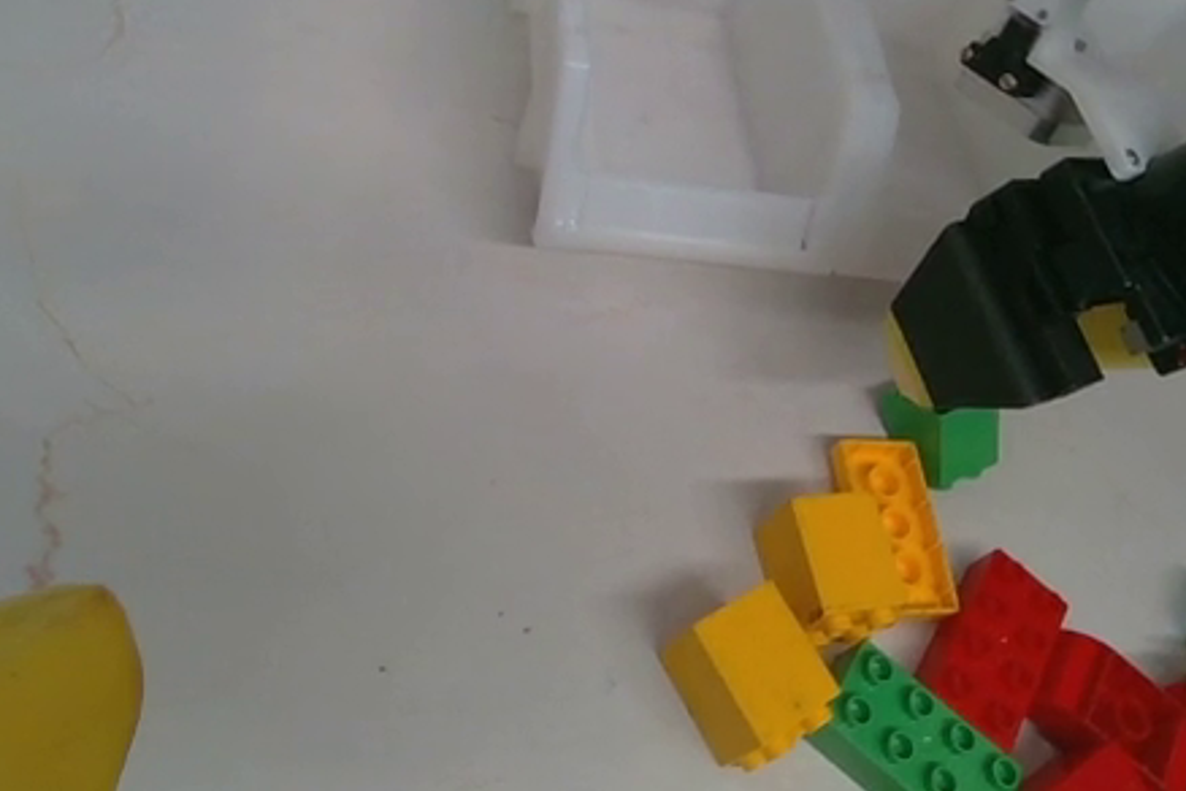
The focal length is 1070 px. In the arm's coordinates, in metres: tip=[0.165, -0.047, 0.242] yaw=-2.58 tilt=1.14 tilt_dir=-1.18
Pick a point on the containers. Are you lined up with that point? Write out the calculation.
Containers: pixel (686, 223)
Going straight down, the gripper lands: below the picture
Error right in the picture ≈ 0.081 m
Error up in the picture ≈ 0.215 m
Picture right, in the arm's axes = (cos(yaw), sin(yaw)) = (cos(-2.58), sin(-2.58)) = (-0.846, -0.533)
Picture up, in the arm's axes = (-sin(yaw), cos(yaw)) = (0.533, -0.846)
Move = error right × picture right + error up × picture up = 0.081 × (-0.846, -0.533) + 0.215 × (0.533, -0.846) = (0.046, -0.225) m
New position = tip + move = (0.165, -0.047) + (0.046, -0.225) = (0.211, -0.272) m
Length of the move = √(0.046² + (-0.225)²) = 0.230 m
Lined up (within 0.02 m)? 0.230 ≥ 0.02, so no
